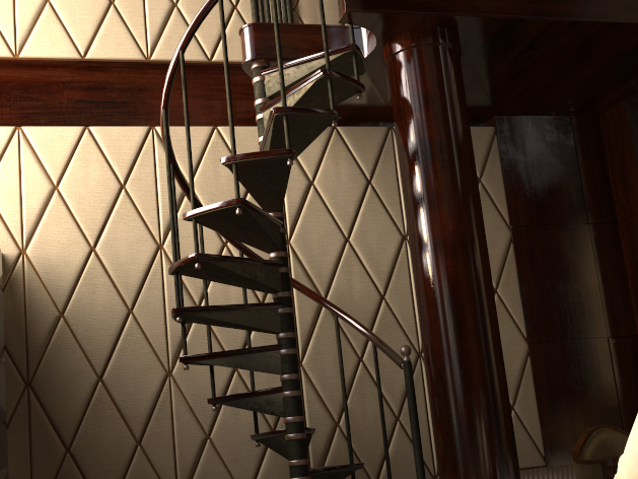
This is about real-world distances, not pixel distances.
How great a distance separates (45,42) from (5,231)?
93 centimetres

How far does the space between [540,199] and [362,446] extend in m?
1.62

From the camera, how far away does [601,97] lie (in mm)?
4704

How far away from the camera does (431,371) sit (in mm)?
3468

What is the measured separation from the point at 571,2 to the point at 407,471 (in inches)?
87.0

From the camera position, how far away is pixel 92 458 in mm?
3832

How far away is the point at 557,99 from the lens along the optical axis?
467 cm

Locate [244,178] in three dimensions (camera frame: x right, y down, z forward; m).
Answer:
(-0.29, -0.24, 3.48)

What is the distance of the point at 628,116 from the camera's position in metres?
4.72

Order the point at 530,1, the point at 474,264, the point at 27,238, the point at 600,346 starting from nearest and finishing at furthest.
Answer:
the point at 474,264 → the point at 530,1 → the point at 27,238 → the point at 600,346

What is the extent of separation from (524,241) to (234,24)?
6.03 ft

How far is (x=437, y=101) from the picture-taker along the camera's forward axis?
11.9 feet

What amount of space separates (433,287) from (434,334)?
181mm

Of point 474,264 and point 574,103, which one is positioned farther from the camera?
point 574,103

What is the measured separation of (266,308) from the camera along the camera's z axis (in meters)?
3.60

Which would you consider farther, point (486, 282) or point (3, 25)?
point (3, 25)

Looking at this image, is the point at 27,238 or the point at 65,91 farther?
the point at 65,91

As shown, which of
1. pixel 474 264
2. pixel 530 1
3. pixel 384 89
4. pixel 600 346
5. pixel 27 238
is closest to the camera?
pixel 474 264

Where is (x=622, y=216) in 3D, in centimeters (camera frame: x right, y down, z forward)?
(161, -12, 479)

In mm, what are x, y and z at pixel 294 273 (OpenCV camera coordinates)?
(-116, 162, 4280)

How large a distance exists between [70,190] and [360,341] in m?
1.52

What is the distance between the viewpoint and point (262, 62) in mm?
3860

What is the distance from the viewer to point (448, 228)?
351 centimetres
